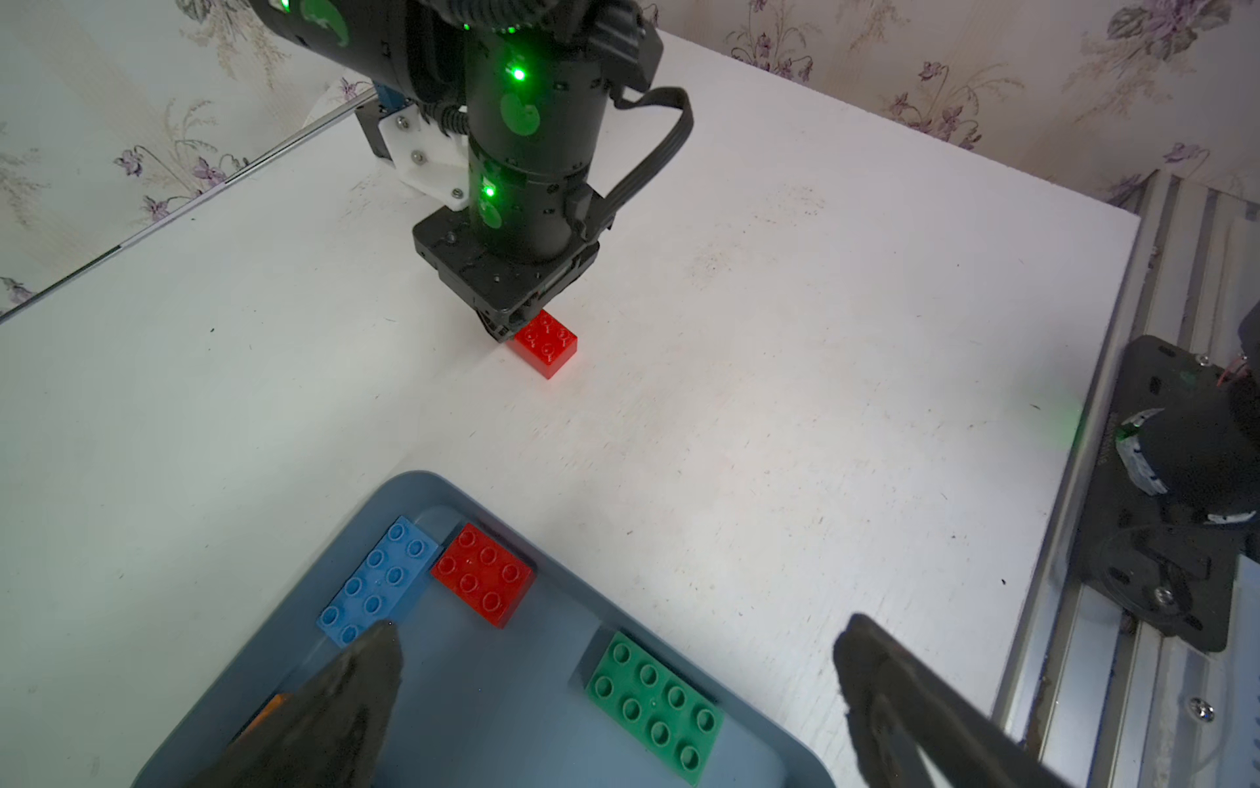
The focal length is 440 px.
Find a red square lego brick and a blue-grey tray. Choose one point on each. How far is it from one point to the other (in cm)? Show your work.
Red square lego brick: pixel (544, 343), depth ≈ 31.7 cm
Blue-grey tray: pixel (478, 716), depth ≈ 23.7 cm
Difference in the image plane ≈ 19.5 cm
Depth difference = 31.7 − 23.7 = 8.0 cm
Distance = √(difference in the image plane² + depth difference²) = √(19.5² + 8.0²) = 21.1 cm
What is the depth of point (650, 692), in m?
0.225
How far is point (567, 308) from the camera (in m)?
0.358
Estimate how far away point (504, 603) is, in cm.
24.5
